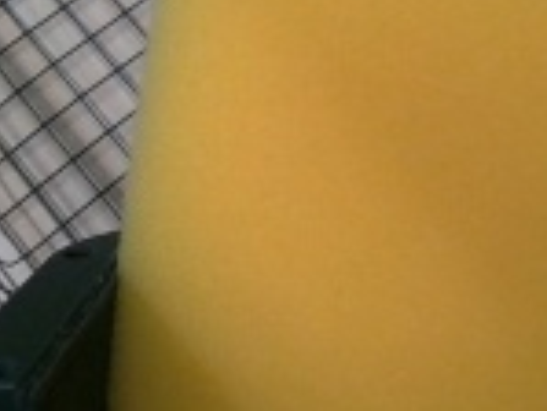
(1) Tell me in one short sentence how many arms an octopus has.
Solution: An octopus has eight arms.
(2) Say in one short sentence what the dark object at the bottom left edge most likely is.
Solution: It is most likely a finger or jaw of the gripper.
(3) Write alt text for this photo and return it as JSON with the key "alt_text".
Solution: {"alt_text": "Blurry close-up of a plain yellow surface filling most of the view, with a pale checked pattern of dark lines at the upper left and a dark gripper part at the lower left."}
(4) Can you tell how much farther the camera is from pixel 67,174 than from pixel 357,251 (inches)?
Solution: 5.8 inches
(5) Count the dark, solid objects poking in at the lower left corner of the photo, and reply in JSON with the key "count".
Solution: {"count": 1}
